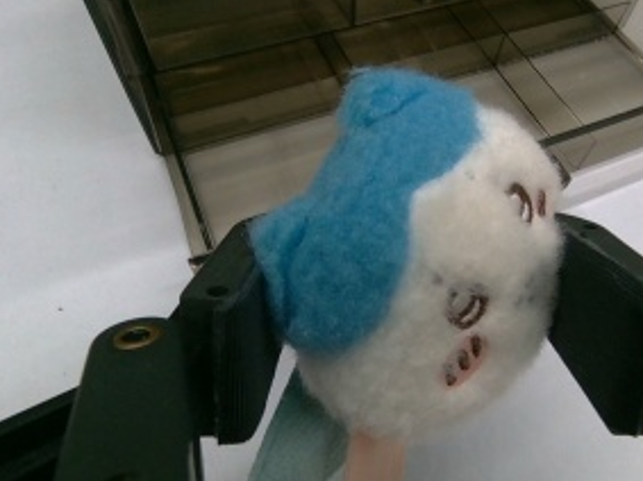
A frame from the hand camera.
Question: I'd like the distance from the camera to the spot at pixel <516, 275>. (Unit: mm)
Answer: 76 mm.

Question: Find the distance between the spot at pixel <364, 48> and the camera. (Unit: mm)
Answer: 224 mm.

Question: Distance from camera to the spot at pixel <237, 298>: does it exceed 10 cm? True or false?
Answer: False.

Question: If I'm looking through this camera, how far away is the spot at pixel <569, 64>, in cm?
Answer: 22.3 cm.

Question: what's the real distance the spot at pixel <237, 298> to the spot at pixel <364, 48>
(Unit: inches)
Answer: 7.2 in.

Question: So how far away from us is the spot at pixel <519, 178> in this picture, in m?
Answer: 0.075 m.

